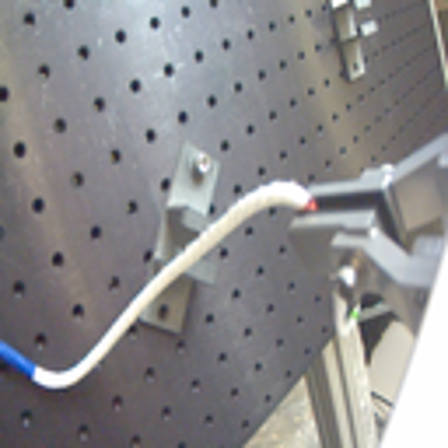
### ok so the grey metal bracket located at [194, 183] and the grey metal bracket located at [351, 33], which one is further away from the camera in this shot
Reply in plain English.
the grey metal bracket located at [351, 33]

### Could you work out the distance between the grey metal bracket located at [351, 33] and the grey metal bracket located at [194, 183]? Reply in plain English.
That's roughly 20.9 cm.

